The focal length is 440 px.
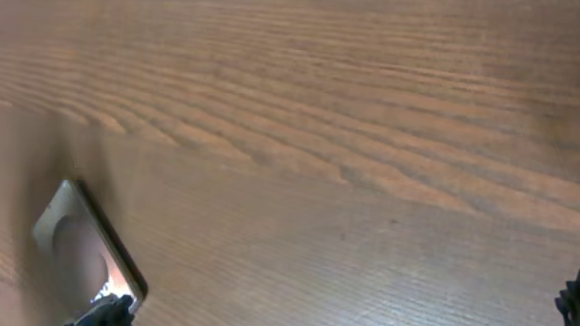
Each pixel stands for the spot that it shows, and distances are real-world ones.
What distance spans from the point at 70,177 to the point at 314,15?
30.6 centimetres

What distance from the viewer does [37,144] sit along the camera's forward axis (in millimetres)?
523

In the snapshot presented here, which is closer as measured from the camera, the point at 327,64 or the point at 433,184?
the point at 433,184

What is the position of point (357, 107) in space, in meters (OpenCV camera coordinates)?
(0.051, -0.041, 0.323)

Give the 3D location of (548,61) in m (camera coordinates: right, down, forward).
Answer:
(0.162, -0.064, 0.260)

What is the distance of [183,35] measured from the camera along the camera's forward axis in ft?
1.433

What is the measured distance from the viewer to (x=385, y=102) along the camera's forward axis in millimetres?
312

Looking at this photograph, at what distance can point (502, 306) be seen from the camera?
0.246 metres

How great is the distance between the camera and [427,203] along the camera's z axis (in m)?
0.281

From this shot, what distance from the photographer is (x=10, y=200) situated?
52.8 cm

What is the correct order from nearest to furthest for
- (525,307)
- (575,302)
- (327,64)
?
(575,302)
(525,307)
(327,64)

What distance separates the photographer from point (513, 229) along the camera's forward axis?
0.824ft

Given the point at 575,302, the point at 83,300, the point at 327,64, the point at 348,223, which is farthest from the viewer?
the point at 83,300

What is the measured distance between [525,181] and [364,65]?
0.464 ft

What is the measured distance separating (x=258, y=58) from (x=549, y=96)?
0.230 meters

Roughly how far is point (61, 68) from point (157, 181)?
0.224 m

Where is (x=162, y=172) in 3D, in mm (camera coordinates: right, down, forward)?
(-114, 9, 412)

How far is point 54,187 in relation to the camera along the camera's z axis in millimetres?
490

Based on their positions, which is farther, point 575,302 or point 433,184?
point 433,184

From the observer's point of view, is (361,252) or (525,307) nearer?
(525,307)

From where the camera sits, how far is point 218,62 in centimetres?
40.5

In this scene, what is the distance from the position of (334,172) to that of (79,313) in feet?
0.939

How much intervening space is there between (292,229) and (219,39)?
0.634 ft
